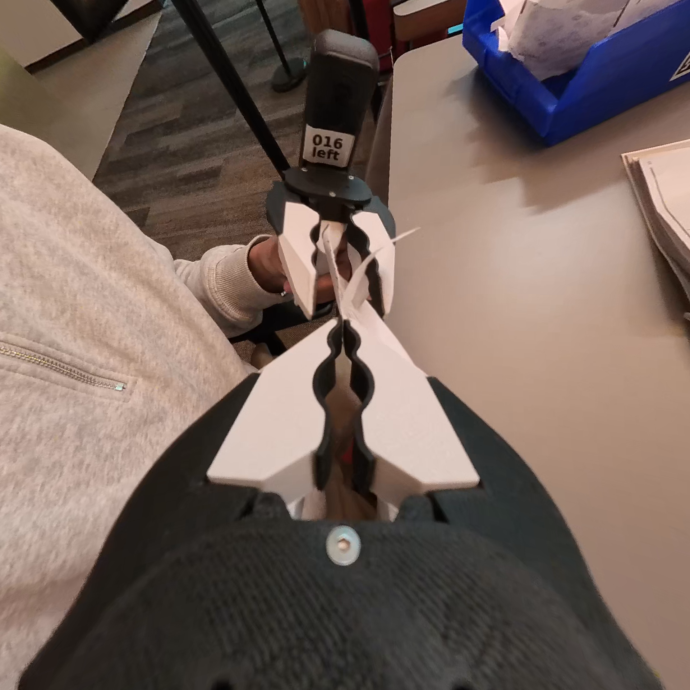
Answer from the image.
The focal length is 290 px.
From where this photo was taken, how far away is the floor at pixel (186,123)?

194.0 centimeters.

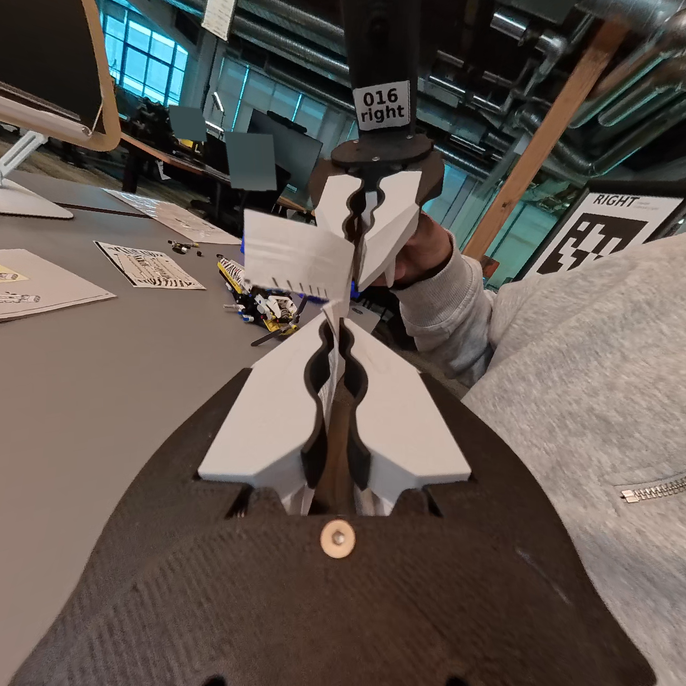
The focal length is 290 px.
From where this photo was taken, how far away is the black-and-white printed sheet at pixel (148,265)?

46.6 centimeters.

